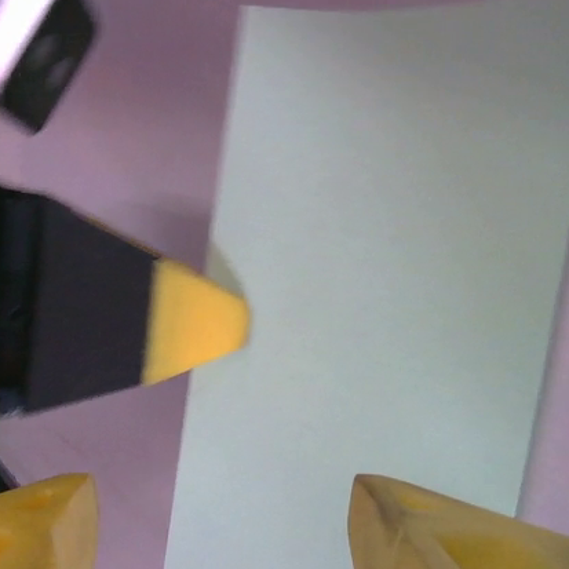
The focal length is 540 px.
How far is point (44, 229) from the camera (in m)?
0.145
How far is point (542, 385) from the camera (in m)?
0.145
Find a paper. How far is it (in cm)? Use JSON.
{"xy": [404, 161], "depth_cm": 17.8}
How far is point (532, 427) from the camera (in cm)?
14.6
